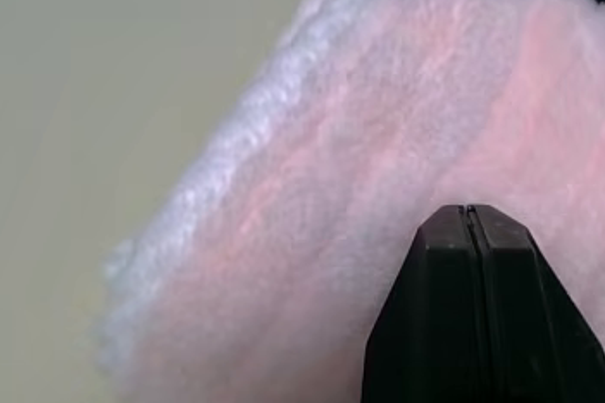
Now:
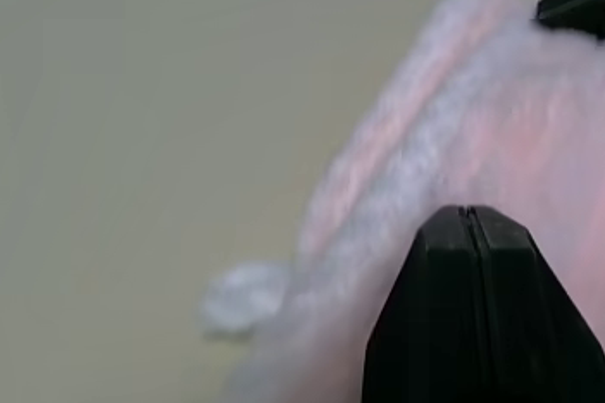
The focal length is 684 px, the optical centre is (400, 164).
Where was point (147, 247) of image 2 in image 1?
[47, 218]
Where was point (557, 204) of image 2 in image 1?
[438, 143]
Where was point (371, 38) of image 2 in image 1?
[279, 2]
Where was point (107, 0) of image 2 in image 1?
out of view
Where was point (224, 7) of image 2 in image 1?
out of view
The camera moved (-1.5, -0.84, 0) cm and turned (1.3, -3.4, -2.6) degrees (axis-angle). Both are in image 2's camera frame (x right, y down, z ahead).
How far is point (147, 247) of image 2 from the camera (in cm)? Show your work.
Same point in image 1: (47, 218)
Lens distortion: small
Corrected for the turn = (47, 218) rotated by (-1.3, 3.4, 2.6) degrees = (94, 217)
Parallax in x = 94 − 147 = -53 px
Pixels from centre = 94 − 400 = -306 px
Depth = (focal length × move right − pixels from centre × move ahead) ÷ parallax = (684 × (-1.5) − (-306) × 0) ÷ (-53) = (-1026 − 0) ÷ (-53) = -1026 ÷ (-53) = 19.4 cm
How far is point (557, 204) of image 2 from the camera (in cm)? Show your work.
Same point in image 1: (438, 143)
Lens distortion: small
Corrected for the turn = (438, 143) rotated by (-1.3, 3.4, 2.6) degrees = (479, 161)
Parallax in x = 479 − 557 = -78 px
Pixels from centre = 479 − 400 = 79 px
Depth = (focal length × move right − pixels from centre × move ahead) ÷ parallax = (684 × (-1.5) − 79 × 0) ÷ (-78) = (-1026 − 0) ÷ (-78) = -1026 ÷ (-78) = 13.2 cm
